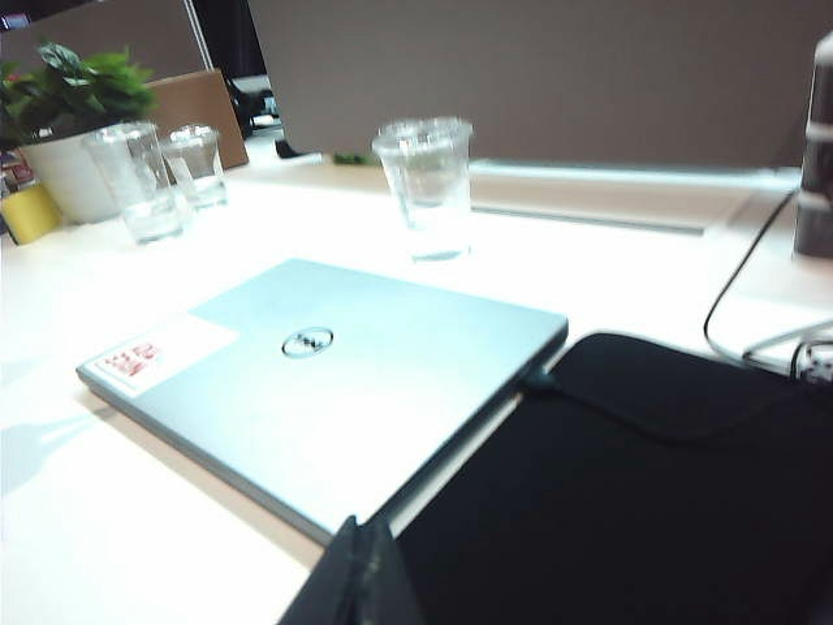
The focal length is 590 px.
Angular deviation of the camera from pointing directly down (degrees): 62
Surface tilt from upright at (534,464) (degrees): 88
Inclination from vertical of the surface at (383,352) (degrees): 90
